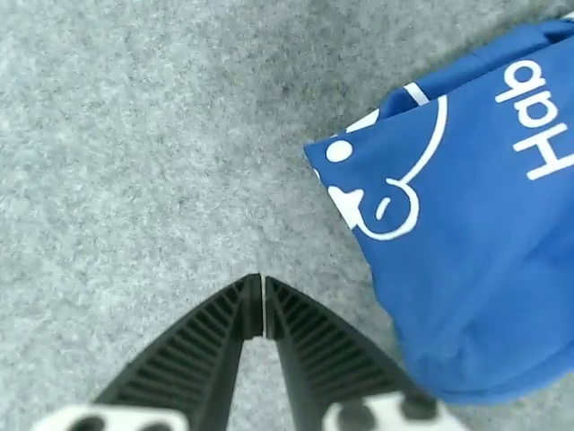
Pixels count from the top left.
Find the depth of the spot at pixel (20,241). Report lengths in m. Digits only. 0.225
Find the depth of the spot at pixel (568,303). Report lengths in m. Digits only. 0.187
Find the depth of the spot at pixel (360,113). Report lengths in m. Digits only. 0.207
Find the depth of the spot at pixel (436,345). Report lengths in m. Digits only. 0.193
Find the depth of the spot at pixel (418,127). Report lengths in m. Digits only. 0.182
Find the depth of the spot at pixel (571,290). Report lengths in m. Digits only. 0.186
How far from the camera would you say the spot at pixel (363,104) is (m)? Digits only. 0.206
